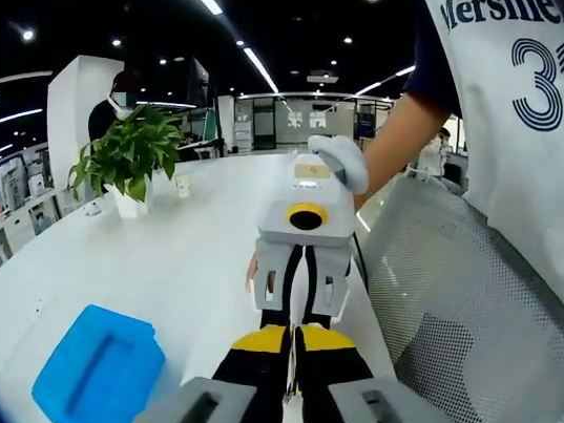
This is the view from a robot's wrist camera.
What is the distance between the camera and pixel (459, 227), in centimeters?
20.5 centimeters
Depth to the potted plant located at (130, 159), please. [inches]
17.1 inches
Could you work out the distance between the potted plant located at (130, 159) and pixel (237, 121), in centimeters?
580.9 centimeters
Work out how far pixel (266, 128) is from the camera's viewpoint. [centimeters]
576.0 centimeters
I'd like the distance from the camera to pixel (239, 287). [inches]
12.1 inches
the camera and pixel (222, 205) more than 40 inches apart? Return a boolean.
false
